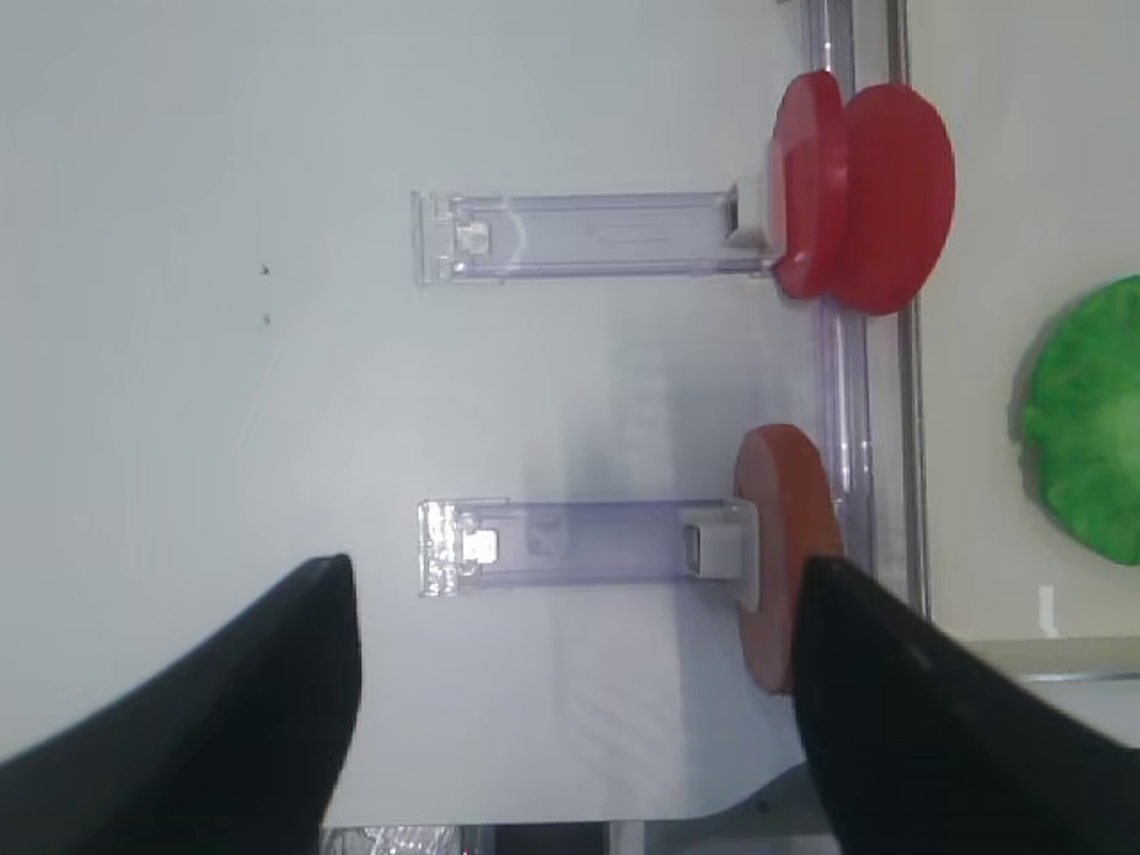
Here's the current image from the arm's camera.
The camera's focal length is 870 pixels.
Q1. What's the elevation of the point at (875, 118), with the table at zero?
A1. about 2.2in

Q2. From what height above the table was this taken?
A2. about 14.3in

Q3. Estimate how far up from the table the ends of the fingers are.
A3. about 9.5in

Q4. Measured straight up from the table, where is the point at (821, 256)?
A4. about 2.7in

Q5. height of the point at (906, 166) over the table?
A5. about 2.8in

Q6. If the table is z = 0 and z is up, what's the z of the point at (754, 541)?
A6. about 2.3in

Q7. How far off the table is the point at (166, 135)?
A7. about 0.0in

